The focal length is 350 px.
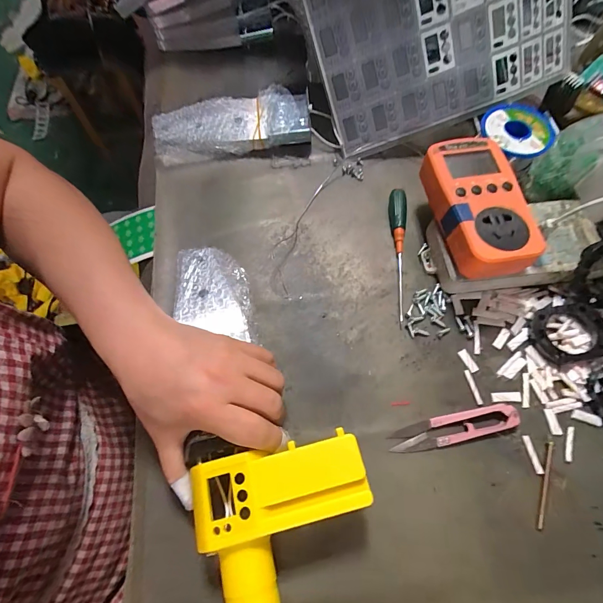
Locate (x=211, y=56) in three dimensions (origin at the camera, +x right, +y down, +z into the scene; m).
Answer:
(-0.120, -0.327, 0.465)

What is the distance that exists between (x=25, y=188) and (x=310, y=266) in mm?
245

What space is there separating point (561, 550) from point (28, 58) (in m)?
2.003

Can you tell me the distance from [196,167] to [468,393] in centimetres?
35.1

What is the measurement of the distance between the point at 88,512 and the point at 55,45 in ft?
4.545

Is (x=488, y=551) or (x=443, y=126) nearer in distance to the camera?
(x=488, y=551)

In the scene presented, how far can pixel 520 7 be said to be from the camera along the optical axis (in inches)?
13.28

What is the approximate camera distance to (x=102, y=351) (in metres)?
0.244

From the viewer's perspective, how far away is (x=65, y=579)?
28.3 cm

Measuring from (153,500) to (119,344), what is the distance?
0.123m

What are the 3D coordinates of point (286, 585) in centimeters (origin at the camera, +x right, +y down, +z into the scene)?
(-1.0, 19.3, 23.8)

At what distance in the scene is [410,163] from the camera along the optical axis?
0.397m

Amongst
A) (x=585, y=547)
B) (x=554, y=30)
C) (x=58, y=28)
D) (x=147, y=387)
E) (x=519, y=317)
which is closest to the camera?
(x=147, y=387)

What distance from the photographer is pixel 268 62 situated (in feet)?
1.528

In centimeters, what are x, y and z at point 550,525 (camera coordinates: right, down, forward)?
(18.1, 16.3, 25.4)

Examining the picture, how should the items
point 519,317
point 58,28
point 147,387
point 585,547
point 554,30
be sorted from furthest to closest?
point 58,28, point 554,30, point 519,317, point 585,547, point 147,387

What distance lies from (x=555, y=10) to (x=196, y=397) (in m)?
0.494

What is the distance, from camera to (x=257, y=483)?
223 millimetres

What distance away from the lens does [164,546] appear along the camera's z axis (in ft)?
0.820

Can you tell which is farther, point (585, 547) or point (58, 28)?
point (58, 28)

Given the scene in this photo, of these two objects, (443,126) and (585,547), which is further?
(443,126)

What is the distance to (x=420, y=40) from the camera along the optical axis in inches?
13.21

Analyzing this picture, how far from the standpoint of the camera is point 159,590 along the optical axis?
23.9 cm
